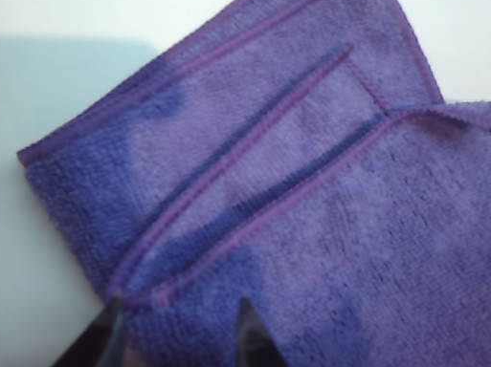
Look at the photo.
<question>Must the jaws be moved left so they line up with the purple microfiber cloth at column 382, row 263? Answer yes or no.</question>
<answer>No.</answer>
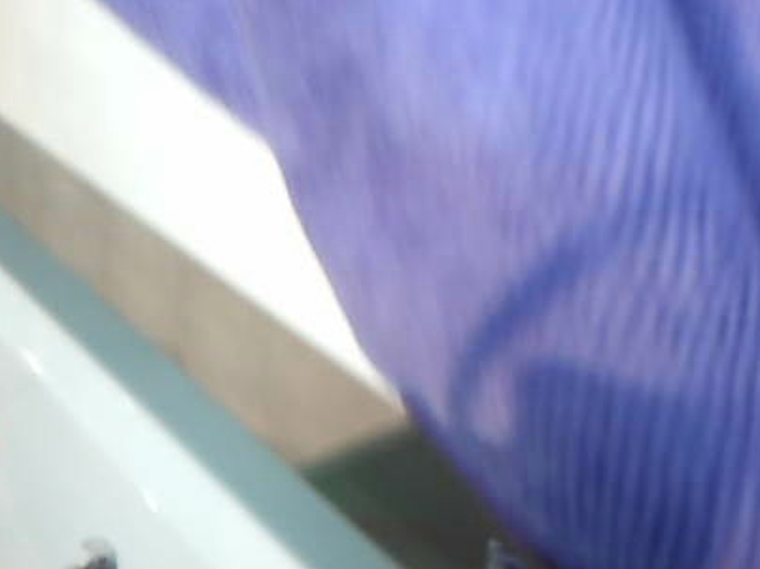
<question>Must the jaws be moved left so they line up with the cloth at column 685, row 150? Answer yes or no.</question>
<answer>No.</answer>
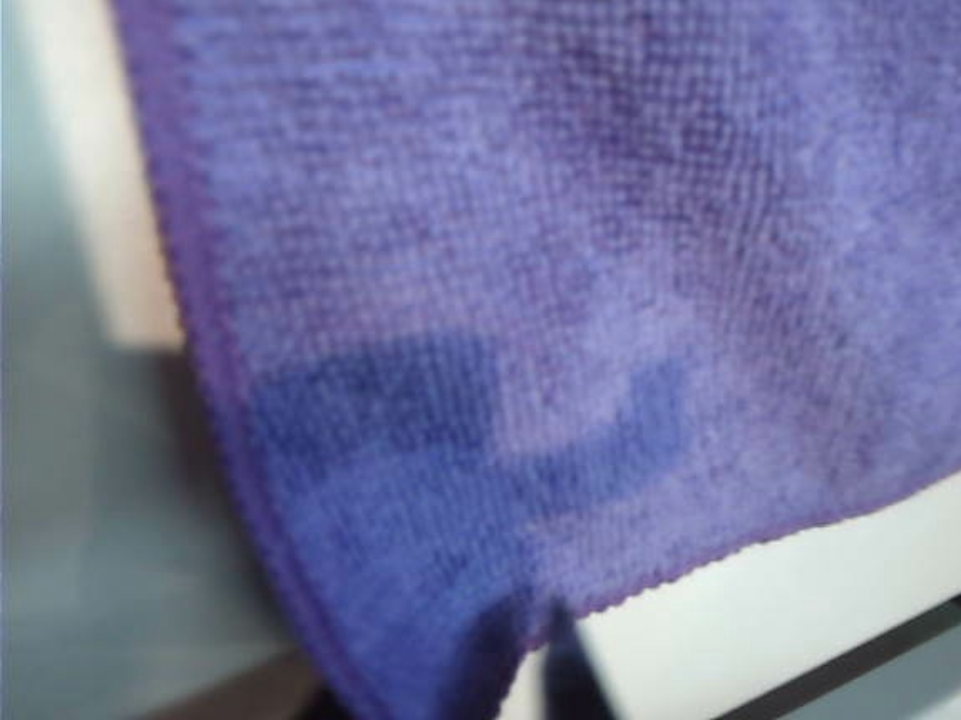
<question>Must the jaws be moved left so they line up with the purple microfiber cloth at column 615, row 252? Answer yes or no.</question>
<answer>No.</answer>
